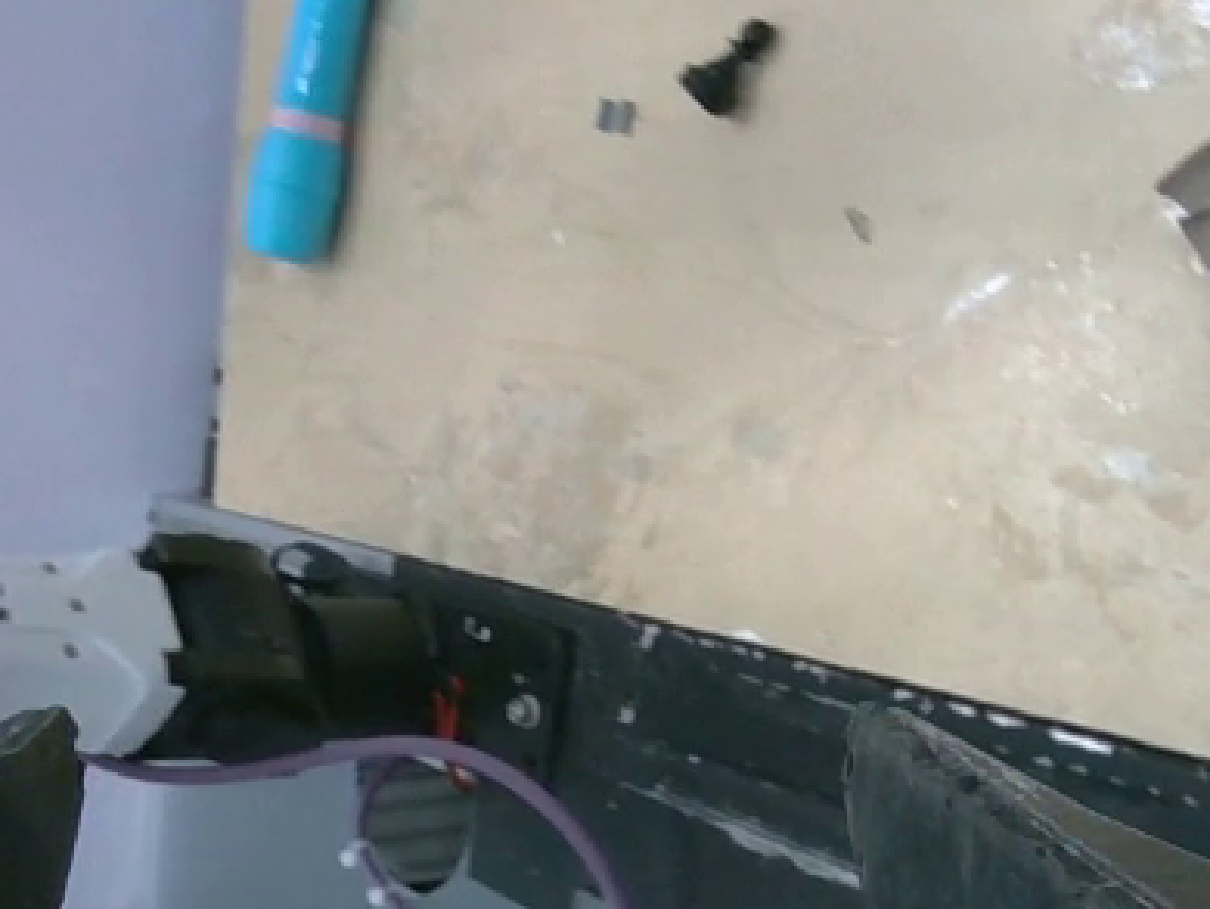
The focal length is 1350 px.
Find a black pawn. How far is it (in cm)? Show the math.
Position in the image: (708, 79)
Edge pixels: (695, 102), (773, 40)
Apparent size = sqrt((773 - 695)**2 + (102 - 40)**2) = 100 px
Real size ~ 3.3 cm
Depth = focal length * real size / apparent size = 1350 * 3.3 / 100 = 44.5 cm
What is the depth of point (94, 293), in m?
0.792
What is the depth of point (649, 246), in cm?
50.3
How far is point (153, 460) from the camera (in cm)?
83.1
